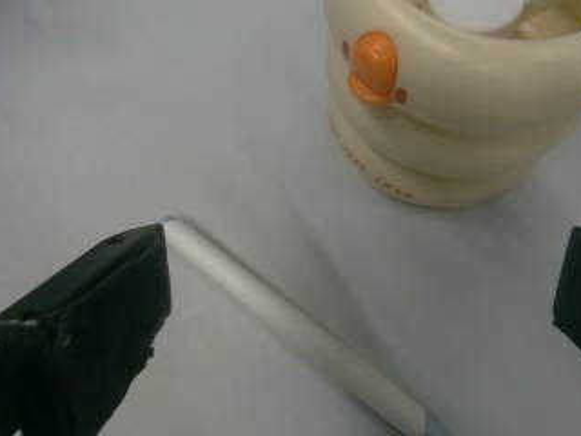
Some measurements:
Along the camera's viewing axis, the white pen @ [291, 322] is 16.7 centimetres out.
Along the camera's viewing axis, the surface at [255, 356] is 17.5 centimetres out.
Depth-wise, the surface at [235, 175] exceeds the surface at [113, 269] by 13.5 centimetres.
In this photo, of the surface at [215, 346] and the surface at [512, 166], the one closer to the camera is the surface at [512, 166].
Measured from the camera, the surface at [304, 366] is 17.1 centimetres away.
The vector from the white pen @ [291, 322] to the surface at [211, 195] has a length of 7.6 centimetres.
In camera coordinates, the surface at [211, 195] has a depth of 20.1 centimetres.
